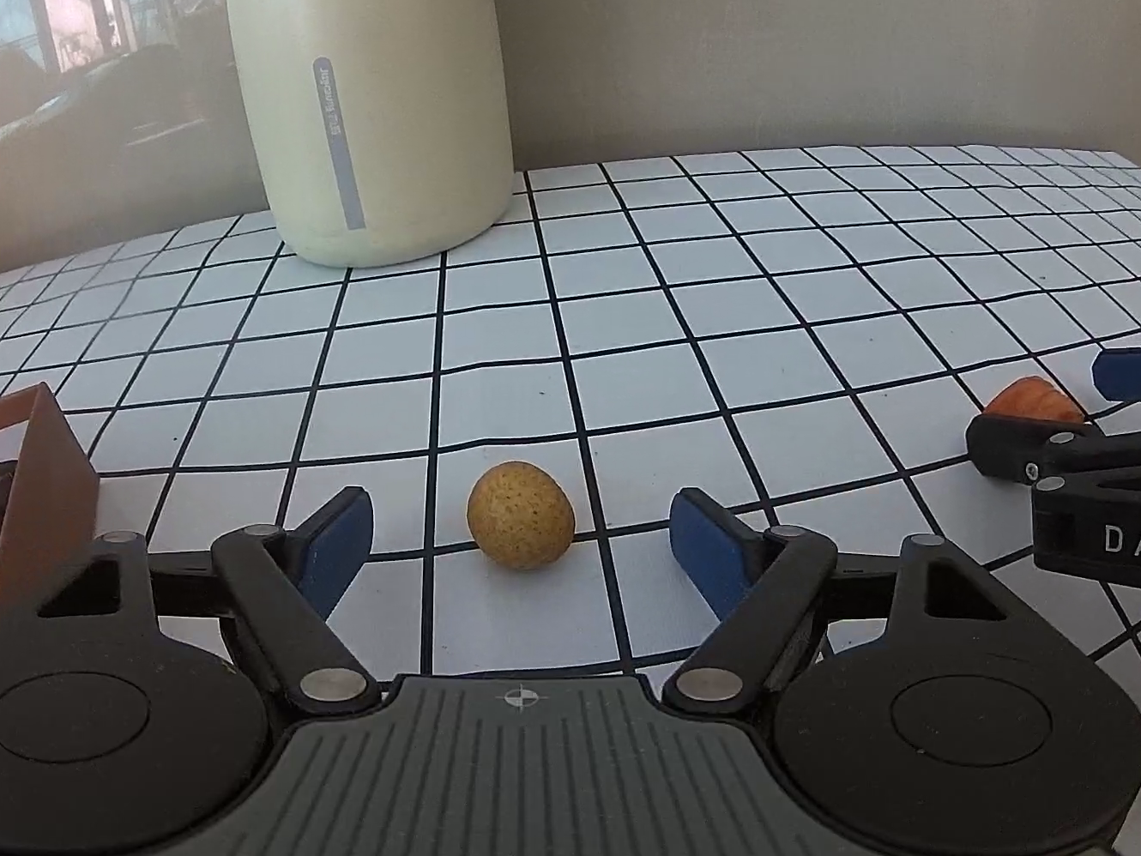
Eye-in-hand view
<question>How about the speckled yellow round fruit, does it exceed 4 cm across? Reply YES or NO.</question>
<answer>NO.</answer>
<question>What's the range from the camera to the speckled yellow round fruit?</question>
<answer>14.8 cm, roughly.</answer>
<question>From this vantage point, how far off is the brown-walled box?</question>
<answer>The depth is 14.9 cm.</answer>
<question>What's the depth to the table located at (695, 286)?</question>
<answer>The camera is 26.2 cm from the table.</answer>
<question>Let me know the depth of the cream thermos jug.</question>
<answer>24.0 cm from the camera.</answer>
